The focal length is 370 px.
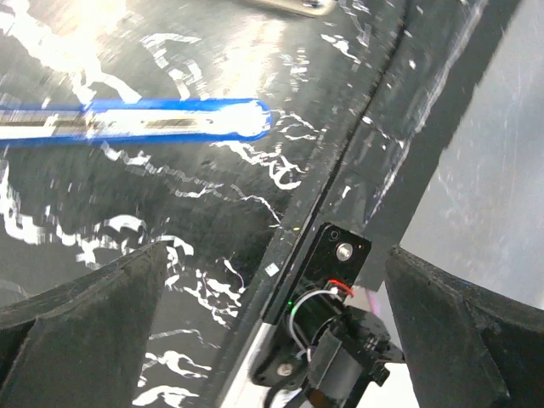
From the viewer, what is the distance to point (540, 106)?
1.537ft

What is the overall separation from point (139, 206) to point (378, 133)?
252 mm

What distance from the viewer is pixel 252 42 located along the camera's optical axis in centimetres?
31.8

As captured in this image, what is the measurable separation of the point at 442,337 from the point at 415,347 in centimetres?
2.2

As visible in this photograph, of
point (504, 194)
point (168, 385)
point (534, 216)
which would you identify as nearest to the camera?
point (168, 385)

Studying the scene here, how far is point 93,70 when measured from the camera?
28.0cm

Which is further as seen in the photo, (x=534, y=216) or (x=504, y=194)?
(x=534, y=216)

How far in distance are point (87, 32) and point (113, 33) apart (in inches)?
0.69

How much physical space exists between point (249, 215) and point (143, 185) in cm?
10.1

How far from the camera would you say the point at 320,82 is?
1.148 ft

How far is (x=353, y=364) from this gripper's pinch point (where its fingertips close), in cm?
16.7

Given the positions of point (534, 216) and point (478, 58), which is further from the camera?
point (534, 216)

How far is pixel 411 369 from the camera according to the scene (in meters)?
0.12

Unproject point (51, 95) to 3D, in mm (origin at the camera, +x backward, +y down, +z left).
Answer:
(-275, -81, 164)

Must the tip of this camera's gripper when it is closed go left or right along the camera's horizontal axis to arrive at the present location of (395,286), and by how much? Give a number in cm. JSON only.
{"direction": "right", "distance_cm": 4.5}

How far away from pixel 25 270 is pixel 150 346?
0.424 ft

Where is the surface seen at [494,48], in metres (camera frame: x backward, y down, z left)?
(-0.415, -0.179, -0.256)

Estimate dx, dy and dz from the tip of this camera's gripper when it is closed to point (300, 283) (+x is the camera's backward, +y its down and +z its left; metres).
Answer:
(-0.250, 0.067, -0.030)

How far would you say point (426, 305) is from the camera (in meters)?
0.11

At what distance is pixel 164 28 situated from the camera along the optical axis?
0.954 ft

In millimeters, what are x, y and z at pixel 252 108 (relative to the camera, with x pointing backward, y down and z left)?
(-331, -86, 17)

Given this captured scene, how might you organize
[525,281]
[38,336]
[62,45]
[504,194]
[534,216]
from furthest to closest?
[525,281] → [534,216] → [504,194] → [62,45] → [38,336]

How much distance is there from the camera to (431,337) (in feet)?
0.34

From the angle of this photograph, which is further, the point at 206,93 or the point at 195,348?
the point at 195,348

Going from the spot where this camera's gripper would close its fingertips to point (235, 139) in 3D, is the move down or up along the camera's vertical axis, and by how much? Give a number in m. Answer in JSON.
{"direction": "up", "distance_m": 0.077}

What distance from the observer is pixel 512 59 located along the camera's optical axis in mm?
430

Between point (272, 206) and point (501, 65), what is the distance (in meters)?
0.32
